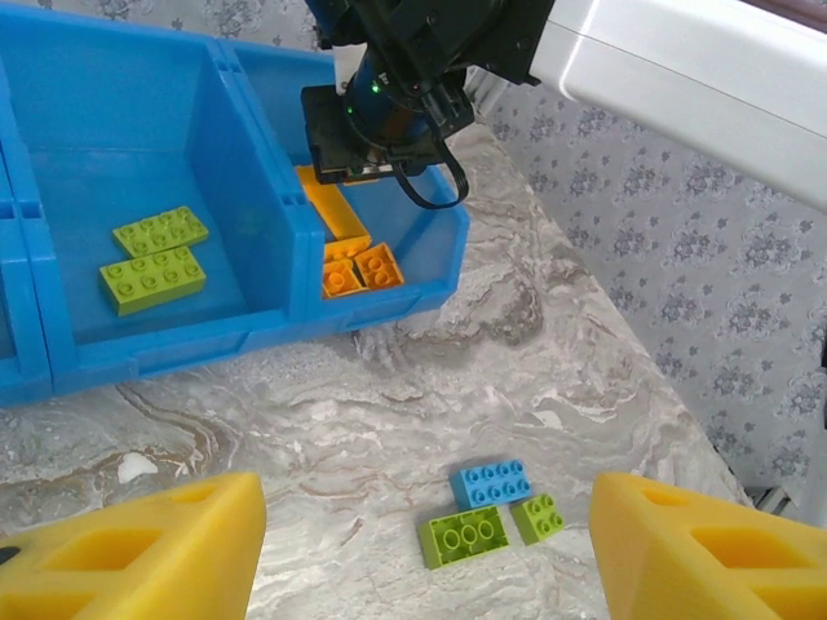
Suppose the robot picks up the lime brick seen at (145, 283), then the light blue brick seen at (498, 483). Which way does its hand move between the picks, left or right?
right

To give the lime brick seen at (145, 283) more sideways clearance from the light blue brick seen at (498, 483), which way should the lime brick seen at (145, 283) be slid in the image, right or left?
left

